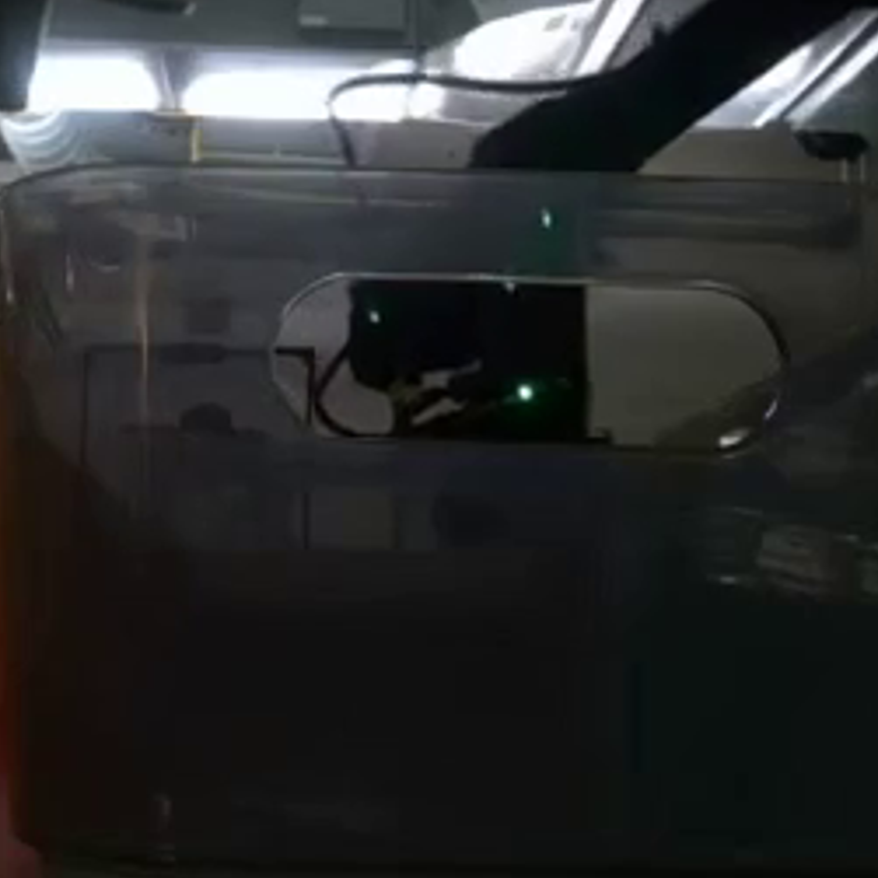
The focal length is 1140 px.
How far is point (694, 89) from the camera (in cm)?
56.8
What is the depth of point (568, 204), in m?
0.609
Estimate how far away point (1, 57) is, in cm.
38.4
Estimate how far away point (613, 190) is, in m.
0.618
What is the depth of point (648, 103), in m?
0.576
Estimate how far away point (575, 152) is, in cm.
58.4
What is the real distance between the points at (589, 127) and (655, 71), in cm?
4.1
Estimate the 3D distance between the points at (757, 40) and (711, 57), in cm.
2.1
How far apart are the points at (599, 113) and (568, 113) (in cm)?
1.6
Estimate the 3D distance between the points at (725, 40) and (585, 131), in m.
0.076
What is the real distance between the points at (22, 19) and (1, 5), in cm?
0.7
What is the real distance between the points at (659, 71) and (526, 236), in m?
0.104
